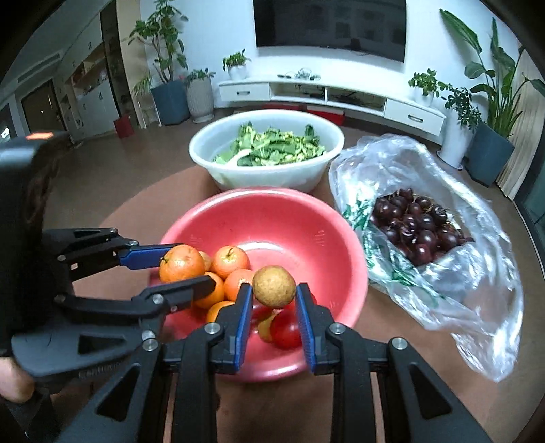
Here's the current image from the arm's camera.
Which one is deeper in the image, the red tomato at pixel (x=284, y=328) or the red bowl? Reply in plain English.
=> Of the red bowl and the red tomato at pixel (x=284, y=328), the one farther from the camera is the red bowl.
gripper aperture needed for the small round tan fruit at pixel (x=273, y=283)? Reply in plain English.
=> To grasp the small round tan fruit at pixel (x=273, y=283), the gripper must open about 2.5cm.
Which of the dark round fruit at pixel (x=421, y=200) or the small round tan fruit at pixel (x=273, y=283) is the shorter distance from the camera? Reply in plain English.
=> Between the dark round fruit at pixel (x=421, y=200) and the small round tan fruit at pixel (x=273, y=283), the one more in the foreground is the small round tan fruit.
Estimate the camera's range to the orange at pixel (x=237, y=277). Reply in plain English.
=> The camera sees the orange at pixel (x=237, y=277) at a depth of 18.6cm.
